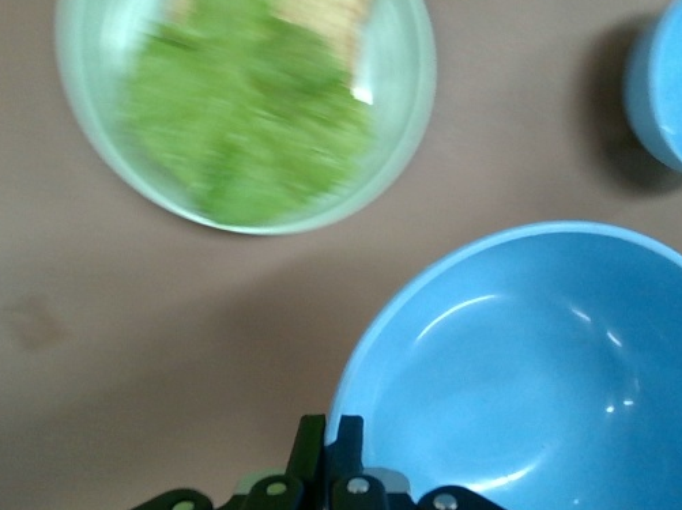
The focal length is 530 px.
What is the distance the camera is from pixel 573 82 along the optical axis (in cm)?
36.2

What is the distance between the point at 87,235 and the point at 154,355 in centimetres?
8.0

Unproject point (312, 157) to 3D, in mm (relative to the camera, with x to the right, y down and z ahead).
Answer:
(-16, -55, 297)

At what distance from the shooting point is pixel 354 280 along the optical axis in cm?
34.3

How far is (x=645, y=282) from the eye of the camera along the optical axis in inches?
6.03

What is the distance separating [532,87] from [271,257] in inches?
8.37

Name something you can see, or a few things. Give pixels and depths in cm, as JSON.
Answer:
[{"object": "blue bowl", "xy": [564, 391], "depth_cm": 18.3}, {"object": "pale-green plate", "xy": [89, 37], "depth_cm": 27.9}]

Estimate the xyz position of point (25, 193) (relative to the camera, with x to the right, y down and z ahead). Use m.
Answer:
(-0.175, -0.034, 0.298)

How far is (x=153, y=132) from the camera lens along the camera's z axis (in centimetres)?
27.1

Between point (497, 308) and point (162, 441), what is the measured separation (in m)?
0.243

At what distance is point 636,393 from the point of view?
0.178 meters

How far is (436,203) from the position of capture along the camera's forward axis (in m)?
0.349

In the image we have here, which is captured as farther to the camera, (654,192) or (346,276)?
(654,192)

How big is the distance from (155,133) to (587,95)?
29.0cm

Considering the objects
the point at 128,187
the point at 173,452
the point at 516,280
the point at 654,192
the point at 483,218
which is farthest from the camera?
the point at 654,192

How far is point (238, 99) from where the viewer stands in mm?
284

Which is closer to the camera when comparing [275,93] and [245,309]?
[275,93]

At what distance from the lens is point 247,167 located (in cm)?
28.9
